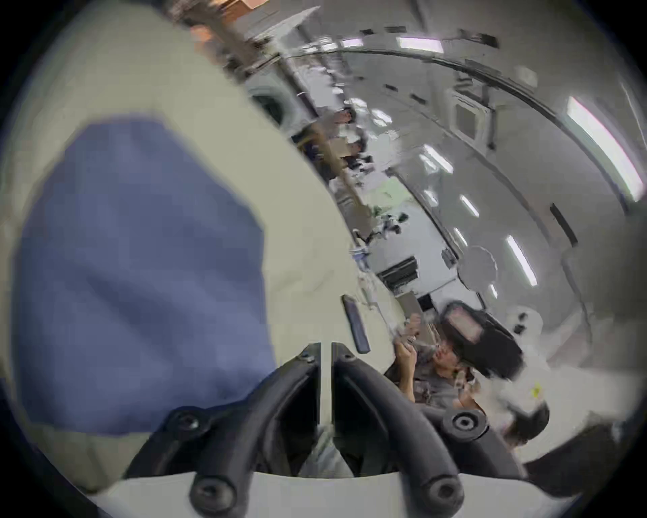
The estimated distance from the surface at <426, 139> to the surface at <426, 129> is 1.3 feet.
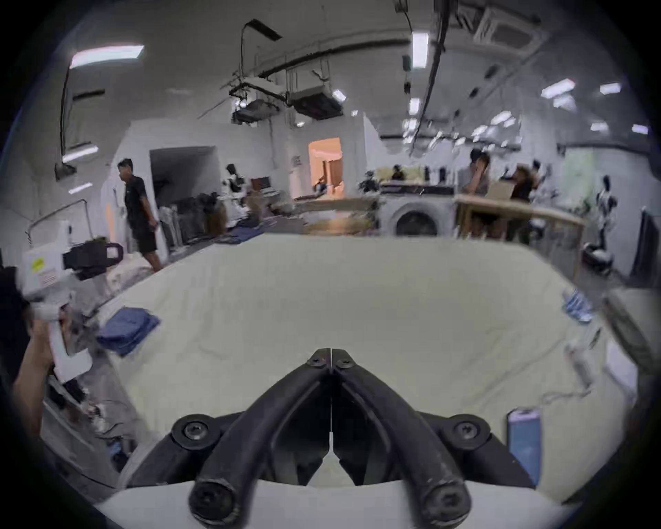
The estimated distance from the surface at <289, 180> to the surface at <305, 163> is 3.1 feet.
